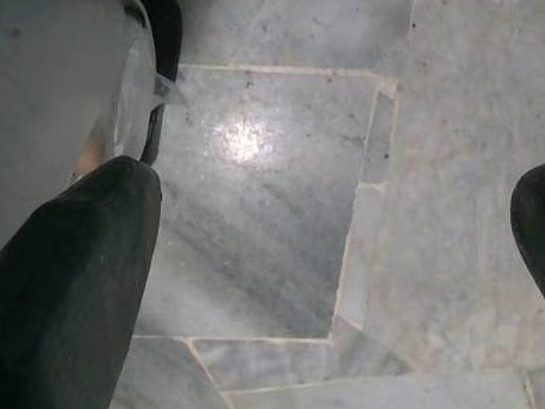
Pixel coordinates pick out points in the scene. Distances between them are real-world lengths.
What's the spatial distance between the point at (404, 322) and the point at (207, 133)? -> About 32.2 centimetres, straight-line.
Tell me how far into the scene the point at (404, 322) sits, measured from the camera. -> It's 67.9 centimetres away.
Quick one: depth of the point at (232, 131)? -> Maybe 58.7 centimetres.
what's the real distance the point at (441, 204) to the point at (232, 131) -> It's about 24.8 centimetres.
